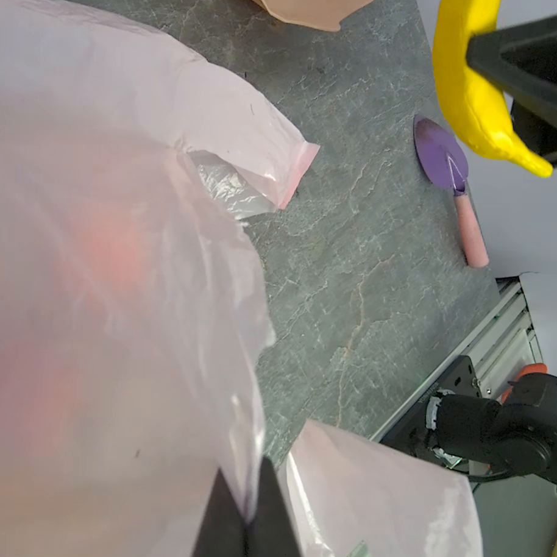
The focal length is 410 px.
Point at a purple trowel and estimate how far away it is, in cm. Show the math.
Location: (438, 151)
Edges: (422, 116), (487, 253)
Size in the image = √((487 − 422)² + (253 − 116)²) = 152 px
Physical size ≈ 19.8 cm
Depth = focal length × physical size / size in the image = 410 × 19.8 / 152 = 53.4 cm
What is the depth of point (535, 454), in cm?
34.9
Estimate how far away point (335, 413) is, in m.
0.394
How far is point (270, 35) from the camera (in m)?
0.411
